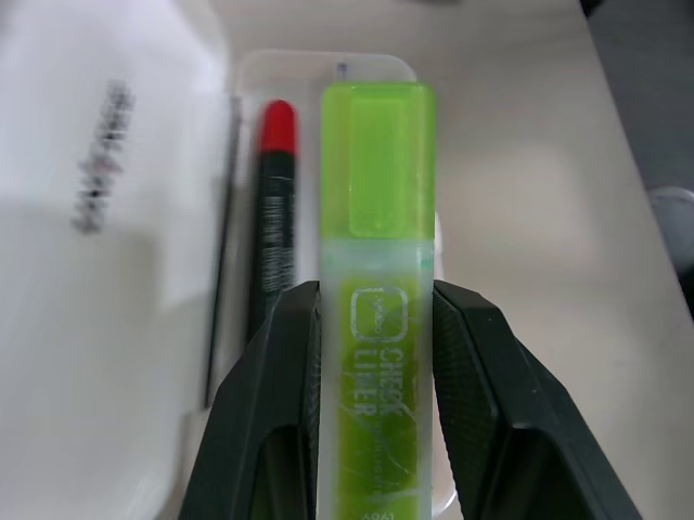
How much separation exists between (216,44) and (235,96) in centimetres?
2.6

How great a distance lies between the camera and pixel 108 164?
0.446 ft

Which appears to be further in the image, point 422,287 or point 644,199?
point 644,199

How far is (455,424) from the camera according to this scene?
7.5 cm

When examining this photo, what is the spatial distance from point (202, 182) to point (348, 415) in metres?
0.13

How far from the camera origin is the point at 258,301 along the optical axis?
0.15m

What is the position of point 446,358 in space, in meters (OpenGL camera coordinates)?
(0.019, -0.018, -0.080)

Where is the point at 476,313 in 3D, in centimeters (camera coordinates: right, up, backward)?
(2.3, -0.9, -7.5)

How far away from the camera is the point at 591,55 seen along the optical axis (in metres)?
0.24

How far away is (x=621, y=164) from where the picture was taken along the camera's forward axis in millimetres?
213

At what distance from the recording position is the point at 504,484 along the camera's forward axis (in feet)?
0.20

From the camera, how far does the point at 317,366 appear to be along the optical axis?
74 mm

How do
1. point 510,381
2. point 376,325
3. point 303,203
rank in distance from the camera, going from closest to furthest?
1. point 510,381
2. point 376,325
3. point 303,203

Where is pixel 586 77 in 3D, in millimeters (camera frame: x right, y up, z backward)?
(134, 104, -236)

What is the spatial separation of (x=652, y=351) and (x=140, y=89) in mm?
222

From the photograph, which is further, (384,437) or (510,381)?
(384,437)

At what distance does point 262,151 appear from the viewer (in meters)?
0.17

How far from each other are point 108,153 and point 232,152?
6.5cm

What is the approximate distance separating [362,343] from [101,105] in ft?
0.38

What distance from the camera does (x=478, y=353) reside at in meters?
0.07

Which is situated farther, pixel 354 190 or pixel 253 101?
pixel 253 101

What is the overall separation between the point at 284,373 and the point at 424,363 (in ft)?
0.11

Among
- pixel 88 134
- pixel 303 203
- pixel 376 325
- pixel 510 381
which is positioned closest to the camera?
pixel 510 381
